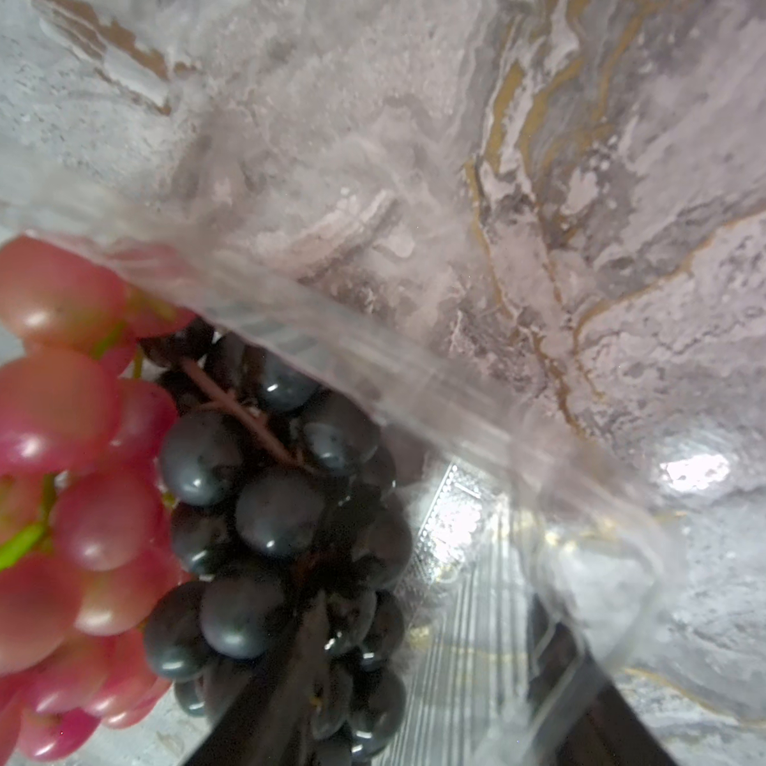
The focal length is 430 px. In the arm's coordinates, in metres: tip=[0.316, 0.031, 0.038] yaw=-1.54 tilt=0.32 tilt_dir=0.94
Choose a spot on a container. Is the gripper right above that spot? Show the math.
Container: pixel (503, 570)
Spot straight below the gripper: (449, 540)
Gap right in the image: about 0.016 m
Gap up in the image: about -0.006 m
Image right, in the arm's axes = (cos(yaw), sin(yaw)) = (cos(-1.54), sin(-1.54)) = (0.031, -1.000)
Image up, in the arm's axes = (-sin(yaw), cos(yaw)) = (1.000, 0.031)
Move = gap right * image right + gap up * image up = 0.016 * (0.031, -1.000) + (-0.006) * (1.000, 0.031) = (-0.006, -0.016) m
Goal = tip + move = (0.316, 0.031) + (-0.006, -0.016) = (0.310, 0.015) m
Length of the move = sqrt((-0.006)^2 + (-0.016)^2) = 0.017 m
Lined up (within 0.02 m)? 0.017 < 0.02, so yes
